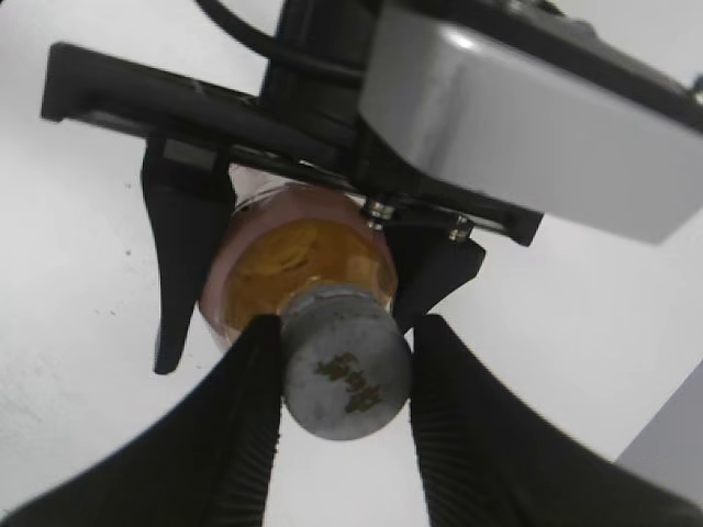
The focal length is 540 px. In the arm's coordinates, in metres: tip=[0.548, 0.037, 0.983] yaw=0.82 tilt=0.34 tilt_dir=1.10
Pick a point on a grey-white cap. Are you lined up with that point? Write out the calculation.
Grey-white cap: pixel (347, 351)
Where the gripper would land: (349, 356)
Gap right in the picture ≈ -0.004 m
Gap up in the picture ≈ 0.007 m
Picture right, in the arm's axes = (cos(yaw), sin(yaw)) = (cos(0.82), sin(0.82)) = (0.682, 0.731)
Picture up, in the arm's axes = (-sin(yaw), cos(yaw)) = (-0.731, 0.682)
Move = gap right × picture right + gap up × picture up = -0.004 × (0.682, 0.731) + 0.007 × (-0.731, 0.682) = (-0.008, 0.002) m
Target = tip + move = (0.548, 0.037) + (-0.008, 0.002) = (0.540, 0.039) m
Length of the move = √((-0.008)² + 0.002²) = 0.008 m
Lined up (within 0.02 m)? 0.008 < 0.02, so yes
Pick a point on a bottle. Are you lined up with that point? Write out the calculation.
Bottle: pixel (301, 258)
Where the gripper would land: (349, 356)
Gap right in the picture ≈ -0.002 m
Gap up in the picture ≈ 0.011 m
Picture right, in the arm's axes = (cos(yaw), sin(yaw)) = (cos(0.82), sin(0.82)) = (0.682, 0.731)
Picture up, in the arm's axes = (-sin(yaw), cos(yaw)) = (-0.731, 0.682)
Move = gap right × picture right + gap up × picture up = -0.002 × (0.682, 0.731) + 0.011 × (-0.731, 0.682) = (-0.009, 0.006) m
Target = tip + move = (0.548, 0.037) + (-0.009, 0.006) = (0.539, 0.043) m
Length of the move = √((-0.009)² + 0.006²) = 0.011 m
Lined up (within 0.02 m)? 0.011 < 0.02, so yes
